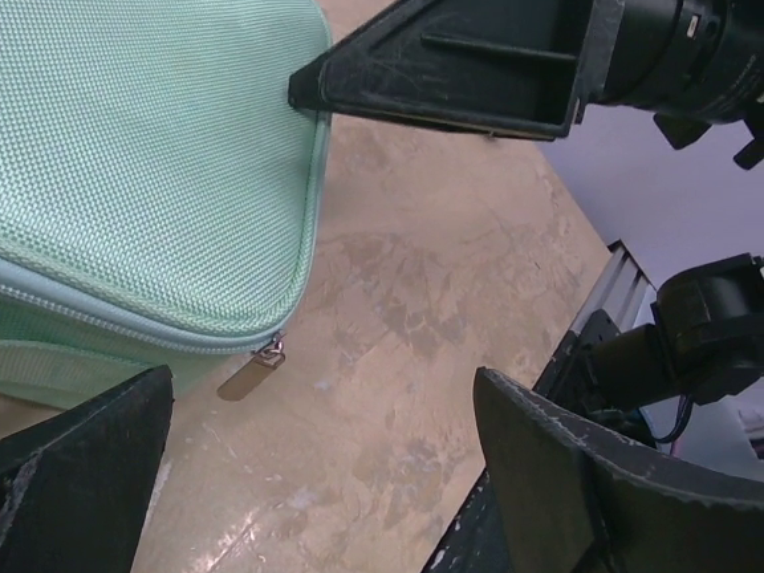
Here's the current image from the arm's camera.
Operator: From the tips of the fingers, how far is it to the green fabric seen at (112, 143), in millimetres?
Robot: 93
